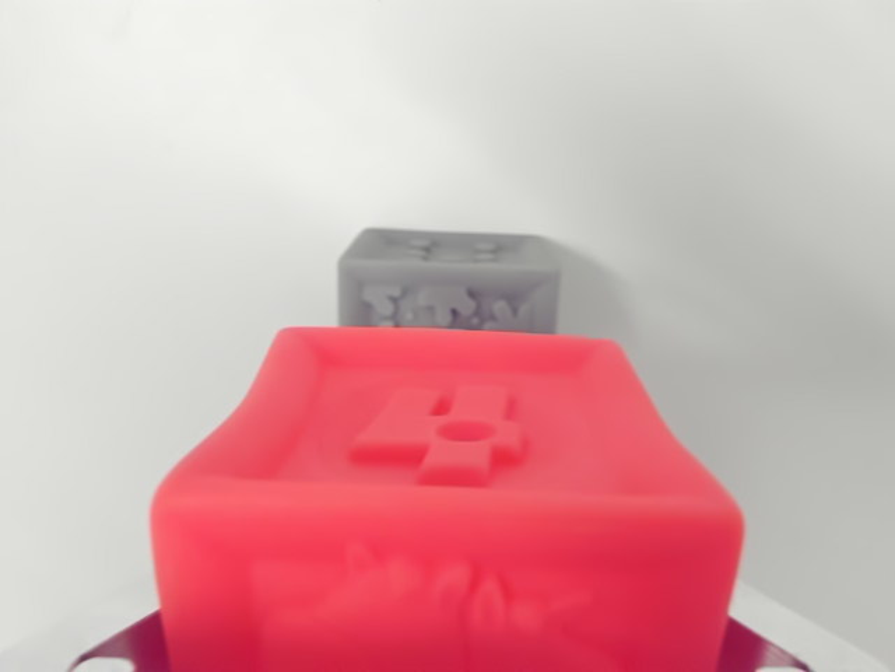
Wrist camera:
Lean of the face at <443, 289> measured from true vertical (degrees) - 86°
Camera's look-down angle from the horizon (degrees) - 74°
